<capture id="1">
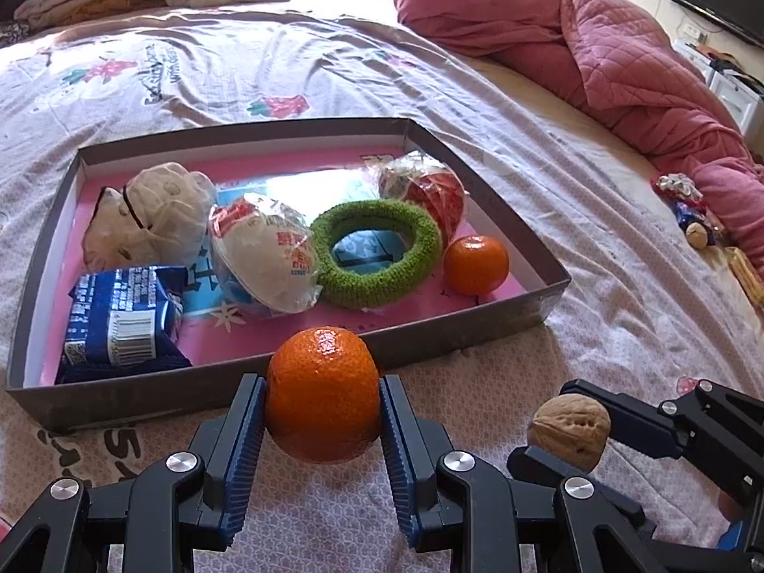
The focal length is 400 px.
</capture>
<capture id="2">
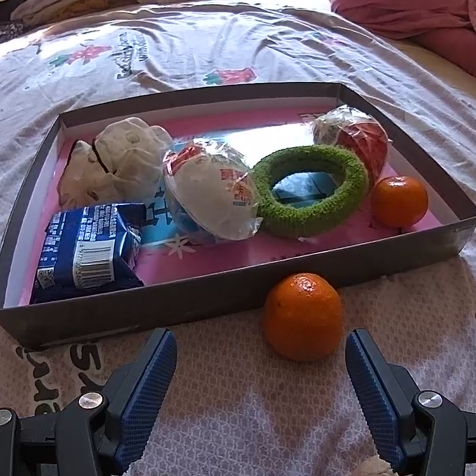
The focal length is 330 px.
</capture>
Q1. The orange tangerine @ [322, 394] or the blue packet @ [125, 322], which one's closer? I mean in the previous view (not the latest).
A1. The orange tangerine

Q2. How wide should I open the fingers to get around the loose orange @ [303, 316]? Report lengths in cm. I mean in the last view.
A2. 3.7 cm

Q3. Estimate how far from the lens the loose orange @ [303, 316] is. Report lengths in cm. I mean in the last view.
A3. 13.8 cm

